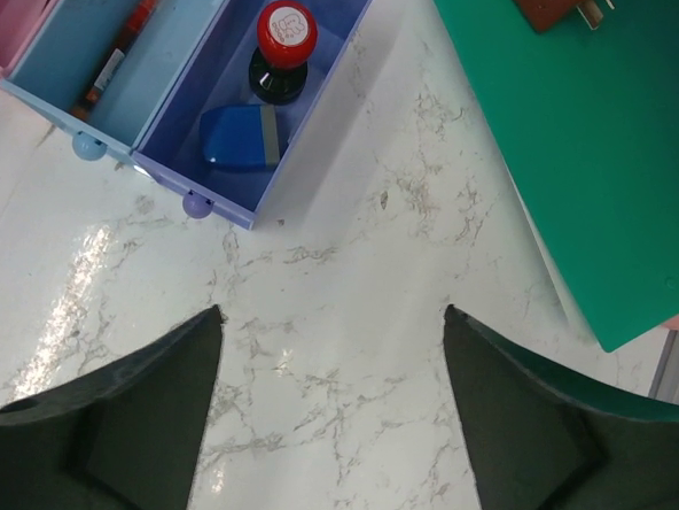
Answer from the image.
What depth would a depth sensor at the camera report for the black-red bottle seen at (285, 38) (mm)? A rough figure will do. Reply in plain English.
From where the picture was taken, the black-red bottle seen at (285, 38) is about 258mm away.
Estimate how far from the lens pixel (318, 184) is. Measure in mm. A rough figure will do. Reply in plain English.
The estimated depth of pixel (318, 184) from the camera is 338mm.
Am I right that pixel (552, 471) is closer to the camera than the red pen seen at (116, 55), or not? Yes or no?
yes
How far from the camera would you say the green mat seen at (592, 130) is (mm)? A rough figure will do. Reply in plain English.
The depth at the green mat seen at (592, 130) is 337mm.
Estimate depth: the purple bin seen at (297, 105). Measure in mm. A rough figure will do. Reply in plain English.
The photo places the purple bin seen at (297, 105) at a depth of 336mm.
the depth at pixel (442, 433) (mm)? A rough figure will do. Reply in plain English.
The distance between the lens and pixel (442, 433) is 346mm.
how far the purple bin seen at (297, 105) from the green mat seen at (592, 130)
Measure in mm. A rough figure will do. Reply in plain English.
As the crow flies, the purple bin seen at (297, 105) to the green mat seen at (592, 130) is 223mm.
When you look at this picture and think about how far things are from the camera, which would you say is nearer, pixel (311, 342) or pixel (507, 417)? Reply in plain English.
Measured from the camera, the closer of pixel (311, 342) and pixel (507, 417) is pixel (507, 417).
